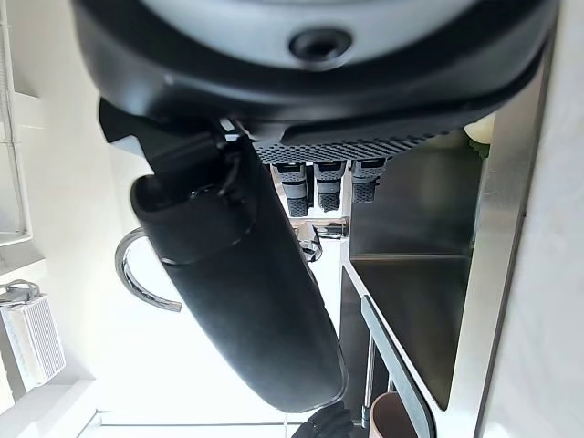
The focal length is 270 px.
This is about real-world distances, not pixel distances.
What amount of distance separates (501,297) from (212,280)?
0.399ft

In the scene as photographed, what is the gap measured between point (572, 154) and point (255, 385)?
121mm

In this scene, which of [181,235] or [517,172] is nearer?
[181,235]

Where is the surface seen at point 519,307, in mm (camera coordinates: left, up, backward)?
(-91, -31, -109)

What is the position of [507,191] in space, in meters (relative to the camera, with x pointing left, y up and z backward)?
(-0.088, 0.016, -0.111)

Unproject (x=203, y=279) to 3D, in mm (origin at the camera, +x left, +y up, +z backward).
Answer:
(21, -12, -68)

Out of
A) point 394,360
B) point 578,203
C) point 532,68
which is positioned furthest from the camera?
point 394,360

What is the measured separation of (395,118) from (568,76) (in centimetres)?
7.6

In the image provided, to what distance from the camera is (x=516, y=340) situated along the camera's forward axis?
111mm

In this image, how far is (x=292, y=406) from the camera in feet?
0.293

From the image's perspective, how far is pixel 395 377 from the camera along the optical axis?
25.4cm

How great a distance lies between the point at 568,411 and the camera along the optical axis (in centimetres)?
8.8

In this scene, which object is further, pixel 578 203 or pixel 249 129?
pixel 578 203

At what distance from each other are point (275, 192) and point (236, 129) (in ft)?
0.062

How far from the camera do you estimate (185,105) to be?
0.053 metres

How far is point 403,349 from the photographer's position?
0.244m

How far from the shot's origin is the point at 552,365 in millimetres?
95

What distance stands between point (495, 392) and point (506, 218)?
82 mm

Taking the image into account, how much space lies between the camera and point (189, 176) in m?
0.060

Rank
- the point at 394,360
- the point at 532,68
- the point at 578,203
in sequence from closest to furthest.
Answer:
the point at 532,68
the point at 578,203
the point at 394,360

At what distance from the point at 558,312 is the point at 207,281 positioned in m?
0.114

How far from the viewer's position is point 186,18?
0.137ft

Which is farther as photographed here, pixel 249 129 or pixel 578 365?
pixel 578 365
